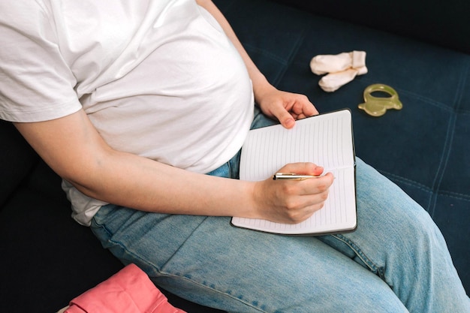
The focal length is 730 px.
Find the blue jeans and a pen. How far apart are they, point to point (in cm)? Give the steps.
Blue jeans: pixel (296, 262), depth ≈ 98.7 cm
Pen: pixel (292, 176), depth ≈ 99.0 cm
Offset in the image plane ≈ 11.6 cm
Depth offset = 99.0 − 98.7 = 0.3 cm
Distance = √(offset in the image plane² + depth offset²) = √(11.6² + 0.3²) = 11.6 cm
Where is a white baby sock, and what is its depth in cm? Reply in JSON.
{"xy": [338, 68], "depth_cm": 137.6}
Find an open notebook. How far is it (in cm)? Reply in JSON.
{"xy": [303, 148], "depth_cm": 108.7}
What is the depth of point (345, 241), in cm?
102.7
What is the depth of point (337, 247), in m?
1.042
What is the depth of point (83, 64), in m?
0.954
